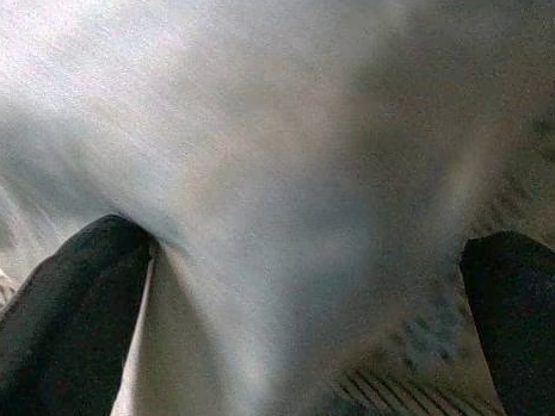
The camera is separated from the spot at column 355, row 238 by 70mm.
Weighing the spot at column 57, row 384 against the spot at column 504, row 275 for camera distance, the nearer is the spot at column 57, row 384.
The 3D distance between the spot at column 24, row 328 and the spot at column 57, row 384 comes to 8mm.
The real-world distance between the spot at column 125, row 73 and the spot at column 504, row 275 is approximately 69mm.
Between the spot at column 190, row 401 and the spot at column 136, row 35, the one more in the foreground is the spot at column 136, row 35.
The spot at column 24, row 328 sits 60mm from the camera.
